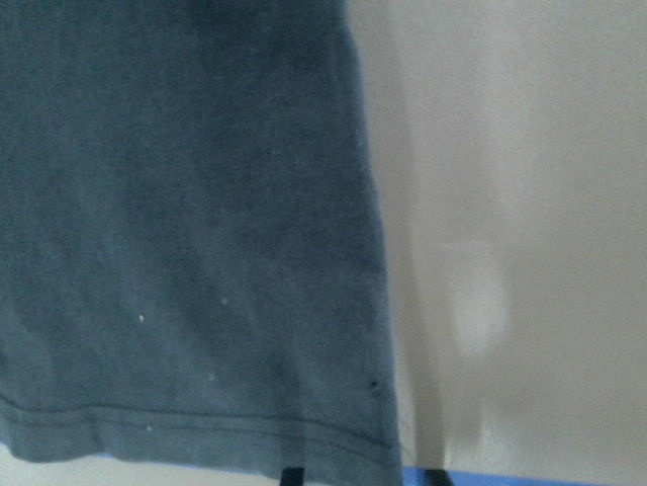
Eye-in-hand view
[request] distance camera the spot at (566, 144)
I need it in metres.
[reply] 0.124m
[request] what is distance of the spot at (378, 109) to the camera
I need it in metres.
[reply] 0.134m
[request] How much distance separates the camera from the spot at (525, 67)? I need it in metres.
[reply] 0.122m
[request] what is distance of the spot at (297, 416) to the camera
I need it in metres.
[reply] 0.158m
